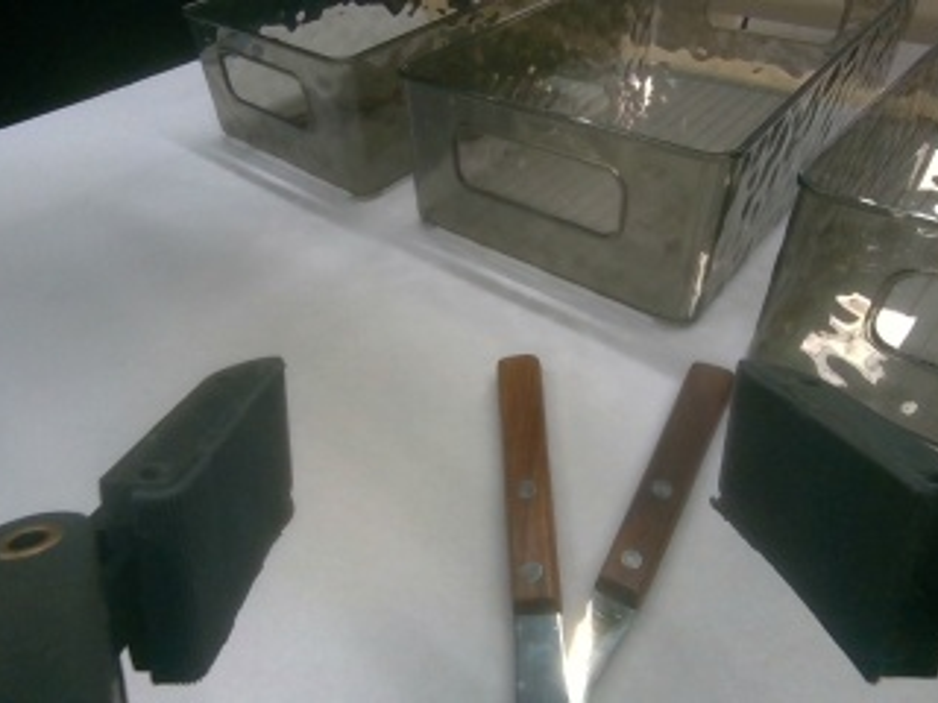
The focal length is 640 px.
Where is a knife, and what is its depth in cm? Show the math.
Pixel: (640, 543)
Opposite edges: (623, 524), (666, 543)
Apparent size = √((666 - 623)² + (543 - 524)²) = 47 px
Real size ≈ 1.3 cm
Depth = focal length · real size / apparent size = 640 · 1.3 / 47 = 17.7 cm
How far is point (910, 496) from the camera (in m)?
0.07
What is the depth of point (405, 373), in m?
0.25
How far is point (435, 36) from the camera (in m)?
0.33
